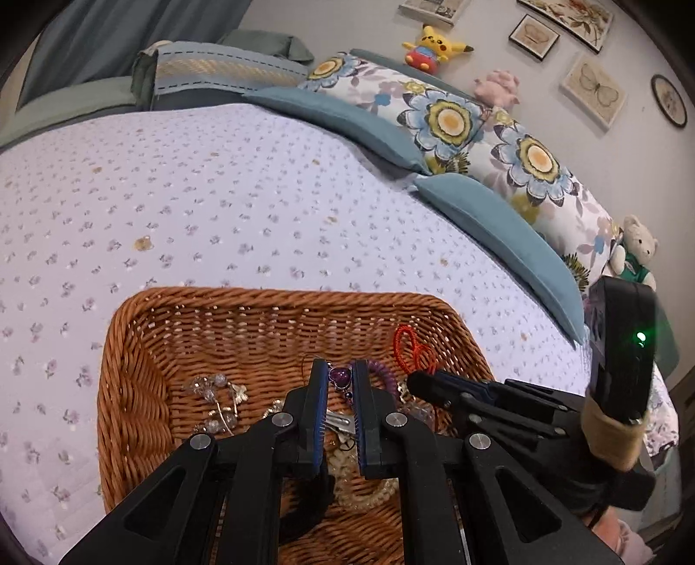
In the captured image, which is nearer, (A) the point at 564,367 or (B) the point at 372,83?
(A) the point at 564,367

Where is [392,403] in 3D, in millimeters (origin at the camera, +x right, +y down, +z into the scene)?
(19, 40, 93)

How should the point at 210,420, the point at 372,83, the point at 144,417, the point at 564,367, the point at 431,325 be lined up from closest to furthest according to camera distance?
the point at 144,417, the point at 210,420, the point at 431,325, the point at 564,367, the point at 372,83

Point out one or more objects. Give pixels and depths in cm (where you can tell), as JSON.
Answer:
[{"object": "cream ring", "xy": [371, 499]}, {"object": "purple heart pendant", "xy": [340, 376]}, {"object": "lilac flowered bedspread", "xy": [216, 195], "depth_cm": 32.1}, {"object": "brown wicker basket", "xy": [143, 347], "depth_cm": 13.1}]

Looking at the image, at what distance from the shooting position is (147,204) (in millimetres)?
253

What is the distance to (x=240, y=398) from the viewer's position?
0.166m

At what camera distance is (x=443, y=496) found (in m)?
0.046

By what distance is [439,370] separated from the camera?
18.5 centimetres

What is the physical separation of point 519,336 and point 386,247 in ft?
1.017

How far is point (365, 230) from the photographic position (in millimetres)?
453

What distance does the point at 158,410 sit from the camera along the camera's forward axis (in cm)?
12.8

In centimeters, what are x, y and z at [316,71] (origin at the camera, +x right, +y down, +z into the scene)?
(-10.3, -93.7, 81.5)

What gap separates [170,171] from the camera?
31.5cm

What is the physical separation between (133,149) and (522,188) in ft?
3.258

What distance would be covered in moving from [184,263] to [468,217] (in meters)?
0.601

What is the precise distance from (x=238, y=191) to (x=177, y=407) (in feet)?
1.013

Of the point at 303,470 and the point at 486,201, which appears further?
the point at 486,201

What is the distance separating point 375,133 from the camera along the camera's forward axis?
58.6cm
